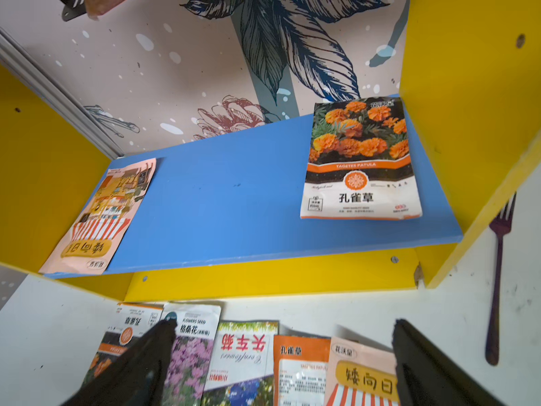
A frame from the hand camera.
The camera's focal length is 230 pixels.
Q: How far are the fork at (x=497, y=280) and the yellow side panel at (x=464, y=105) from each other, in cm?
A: It's about 23.9 cm.
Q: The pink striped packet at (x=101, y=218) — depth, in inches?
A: Roughly 13.1 in from the viewpoint.
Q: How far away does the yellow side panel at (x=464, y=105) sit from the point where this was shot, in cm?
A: It's about 15.8 cm away.
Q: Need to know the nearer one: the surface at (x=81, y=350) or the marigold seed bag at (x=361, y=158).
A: The closer one is the marigold seed bag at (x=361, y=158).
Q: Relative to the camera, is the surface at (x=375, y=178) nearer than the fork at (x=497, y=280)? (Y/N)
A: Y
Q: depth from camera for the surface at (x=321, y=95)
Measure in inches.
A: Estimated at 17.9 in.
